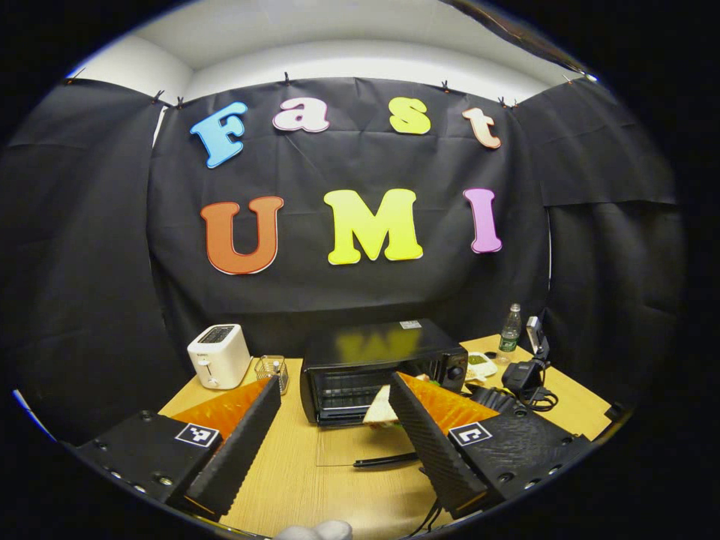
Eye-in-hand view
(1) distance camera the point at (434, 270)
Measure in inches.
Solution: 33.6 in.
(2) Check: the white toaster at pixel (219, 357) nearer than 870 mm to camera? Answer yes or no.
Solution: Yes.
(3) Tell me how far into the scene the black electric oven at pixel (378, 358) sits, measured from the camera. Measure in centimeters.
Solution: 41.7 cm.
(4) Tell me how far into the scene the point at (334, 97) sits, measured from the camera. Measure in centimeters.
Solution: 74.4 cm.
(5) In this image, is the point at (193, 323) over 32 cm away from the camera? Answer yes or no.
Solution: Yes.
